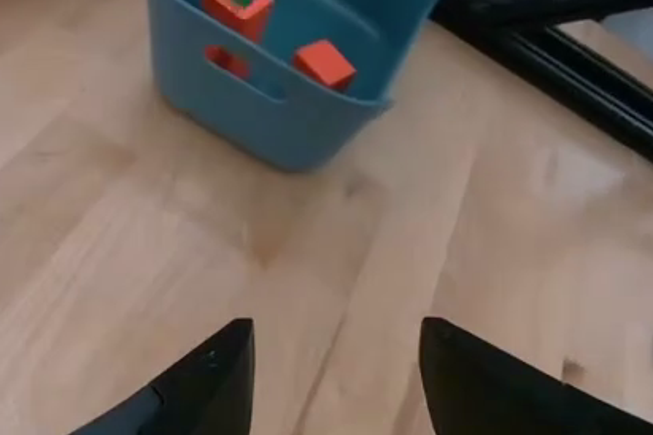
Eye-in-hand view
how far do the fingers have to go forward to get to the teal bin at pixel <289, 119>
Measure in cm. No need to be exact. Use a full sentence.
Counting only the direction the gripper points, the teal bin at pixel <289, 119> is ahead of the jaw tips by 18cm.
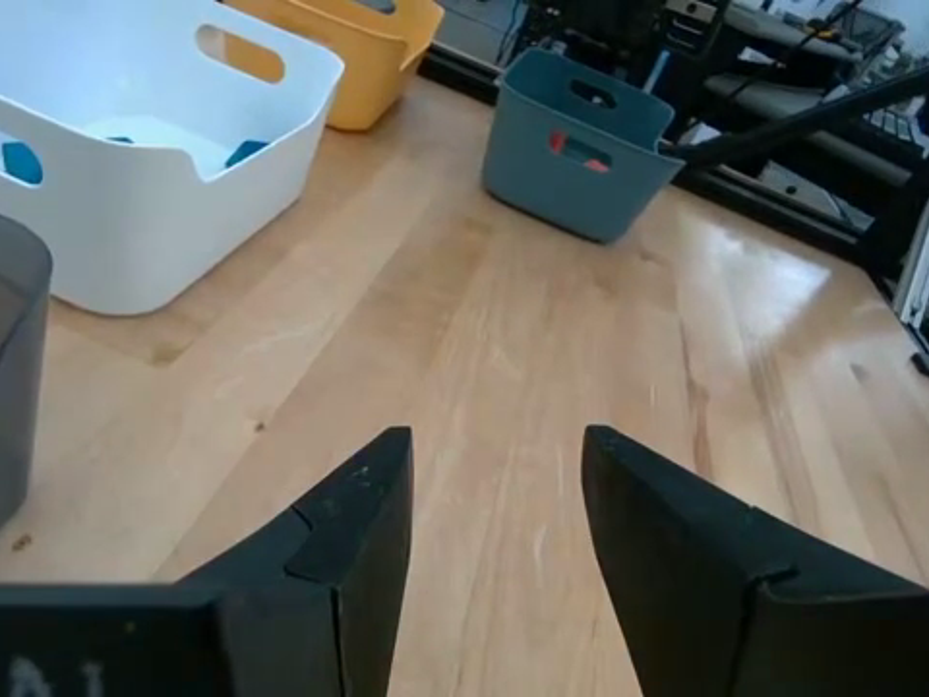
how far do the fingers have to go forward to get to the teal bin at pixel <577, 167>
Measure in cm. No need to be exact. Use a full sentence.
Counting only the direction the gripper points, the teal bin at pixel <577, 167> is ahead of the jaw tips by 36cm.
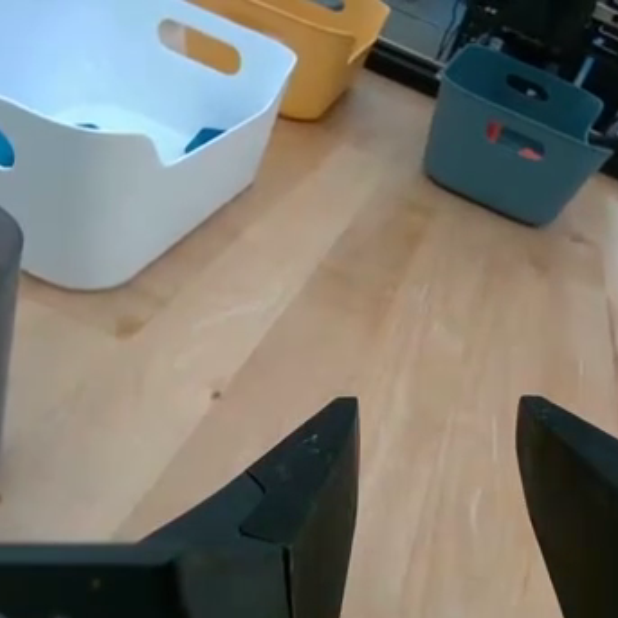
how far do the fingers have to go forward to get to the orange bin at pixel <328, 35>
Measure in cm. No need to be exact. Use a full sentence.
Counting only the direction the gripper points, the orange bin at pixel <328, 35> is ahead of the jaw tips by 38cm.
